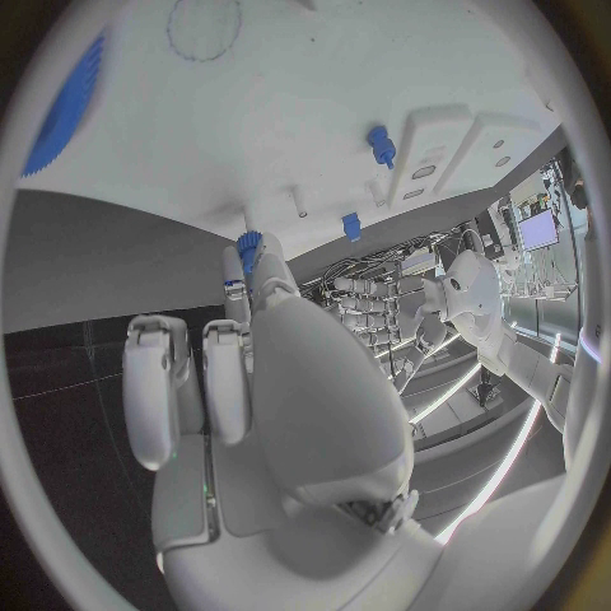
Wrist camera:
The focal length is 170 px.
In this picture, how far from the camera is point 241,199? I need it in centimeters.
In camera coordinates, point 241,199 has a depth of 11.2cm.
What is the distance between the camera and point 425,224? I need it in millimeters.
Point 425,224 has a depth from the camera of 315mm.
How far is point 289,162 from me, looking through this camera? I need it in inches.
The distance from the camera to point 289,162 is 3.7in.
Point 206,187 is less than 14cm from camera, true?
yes
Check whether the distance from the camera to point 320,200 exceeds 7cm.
yes
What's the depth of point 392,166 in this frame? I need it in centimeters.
Seen from the camera, point 392,166 lies at a depth of 8.4cm.
